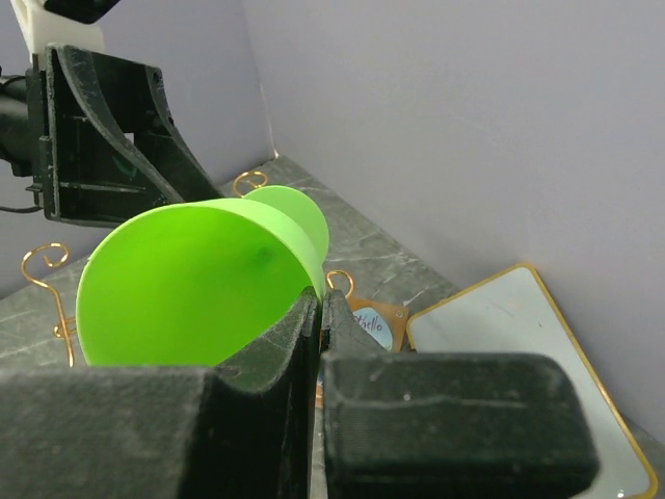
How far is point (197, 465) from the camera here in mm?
30

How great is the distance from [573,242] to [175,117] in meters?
0.736

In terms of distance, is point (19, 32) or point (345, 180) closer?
point (19, 32)

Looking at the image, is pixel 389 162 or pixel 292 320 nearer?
pixel 292 320

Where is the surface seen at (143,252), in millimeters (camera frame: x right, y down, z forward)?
(-75, 2, 155)

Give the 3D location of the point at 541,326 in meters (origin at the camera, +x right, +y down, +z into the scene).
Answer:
(0.263, 0.105, 0.530)

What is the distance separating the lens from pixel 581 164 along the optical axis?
0.444 meters

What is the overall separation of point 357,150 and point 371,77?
15.5cm

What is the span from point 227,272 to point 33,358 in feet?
2.232

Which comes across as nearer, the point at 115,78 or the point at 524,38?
the point at 115,78

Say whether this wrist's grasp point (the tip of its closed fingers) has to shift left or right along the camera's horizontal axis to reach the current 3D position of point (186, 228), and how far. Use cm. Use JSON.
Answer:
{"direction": "left", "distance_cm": 5.9}

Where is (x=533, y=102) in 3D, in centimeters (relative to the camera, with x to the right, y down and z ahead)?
(21.4, -16.0, 44.9)

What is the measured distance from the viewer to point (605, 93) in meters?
0.388

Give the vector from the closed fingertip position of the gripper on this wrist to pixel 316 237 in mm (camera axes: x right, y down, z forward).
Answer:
(-13, -23, 133)

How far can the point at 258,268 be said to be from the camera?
206mm

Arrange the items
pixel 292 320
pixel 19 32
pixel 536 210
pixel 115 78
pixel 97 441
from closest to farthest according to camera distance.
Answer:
pixel 97 441
pixel 292 320
pixel 115 78
pixel 536 210
pixel 19 32

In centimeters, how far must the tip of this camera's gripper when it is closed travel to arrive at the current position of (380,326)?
54.6

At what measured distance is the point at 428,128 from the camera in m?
0.593

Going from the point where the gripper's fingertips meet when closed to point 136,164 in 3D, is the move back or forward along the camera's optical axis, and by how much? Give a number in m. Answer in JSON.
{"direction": "forward", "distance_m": 0.092}

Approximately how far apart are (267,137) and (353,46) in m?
0.430

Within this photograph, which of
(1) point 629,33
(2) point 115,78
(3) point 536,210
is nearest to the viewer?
(2) point 115,78

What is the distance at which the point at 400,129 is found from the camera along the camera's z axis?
0.638 meters

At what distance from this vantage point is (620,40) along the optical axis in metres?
0.361

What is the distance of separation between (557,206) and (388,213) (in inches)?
13.52

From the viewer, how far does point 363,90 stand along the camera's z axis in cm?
65.9

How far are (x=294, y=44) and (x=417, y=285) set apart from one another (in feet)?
1.594

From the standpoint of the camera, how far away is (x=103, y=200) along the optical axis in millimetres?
251
